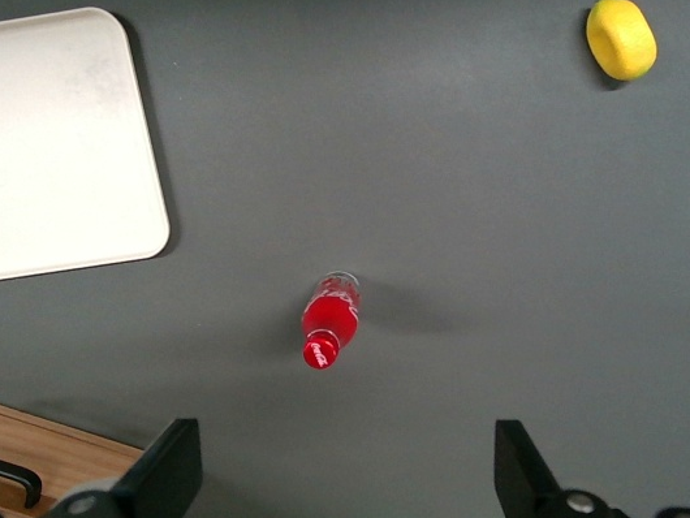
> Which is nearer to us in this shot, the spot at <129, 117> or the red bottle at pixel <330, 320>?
The red bottle at pixel <330, 320>
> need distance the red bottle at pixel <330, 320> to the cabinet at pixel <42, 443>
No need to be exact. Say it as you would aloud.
Four hundred nine millimetres
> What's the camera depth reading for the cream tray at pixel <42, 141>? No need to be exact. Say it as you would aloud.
Five hundred seventy-five millimetres
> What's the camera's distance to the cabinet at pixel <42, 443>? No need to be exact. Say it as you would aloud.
Six hundred eleven millimetres
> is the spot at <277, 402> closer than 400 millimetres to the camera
Nope
